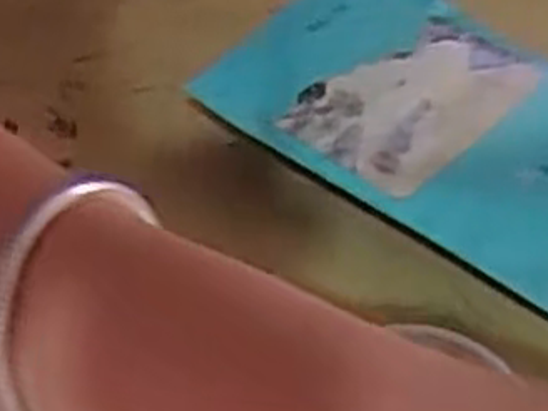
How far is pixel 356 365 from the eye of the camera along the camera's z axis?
0.681 ft

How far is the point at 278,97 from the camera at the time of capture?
0.491 meters

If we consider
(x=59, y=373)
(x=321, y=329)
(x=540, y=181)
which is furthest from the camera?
(x=540, y=181)

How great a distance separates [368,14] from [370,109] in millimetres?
69

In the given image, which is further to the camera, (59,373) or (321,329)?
(59,373)

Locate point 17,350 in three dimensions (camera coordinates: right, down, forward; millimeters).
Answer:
(-57, 32, 251)

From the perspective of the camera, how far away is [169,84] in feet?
1.849

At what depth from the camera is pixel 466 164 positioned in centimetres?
49.9

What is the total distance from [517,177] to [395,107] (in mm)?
60

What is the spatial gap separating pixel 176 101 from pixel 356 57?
9.6 centimetres

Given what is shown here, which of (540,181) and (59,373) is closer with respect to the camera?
(59,373)

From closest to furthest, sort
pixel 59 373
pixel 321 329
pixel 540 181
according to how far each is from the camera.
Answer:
pixel 321 329, pixel 59 373, pixel 540 181

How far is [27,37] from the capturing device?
647 mm

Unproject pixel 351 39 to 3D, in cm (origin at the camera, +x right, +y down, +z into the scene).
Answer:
(3.5, -7.5, 52.1)

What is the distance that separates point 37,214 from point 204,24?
0.326m

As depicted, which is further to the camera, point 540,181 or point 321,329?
point 540,181

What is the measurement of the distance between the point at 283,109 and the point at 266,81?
0.064 feet

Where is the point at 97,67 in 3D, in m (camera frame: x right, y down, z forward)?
(-0.089, -0.070, 0.574)

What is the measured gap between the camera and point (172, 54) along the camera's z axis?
57.0 centimetres

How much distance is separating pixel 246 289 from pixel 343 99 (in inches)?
10.76

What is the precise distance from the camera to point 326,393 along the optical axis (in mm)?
207

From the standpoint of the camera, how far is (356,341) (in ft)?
0.694

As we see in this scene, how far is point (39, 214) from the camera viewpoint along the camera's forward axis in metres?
0.269
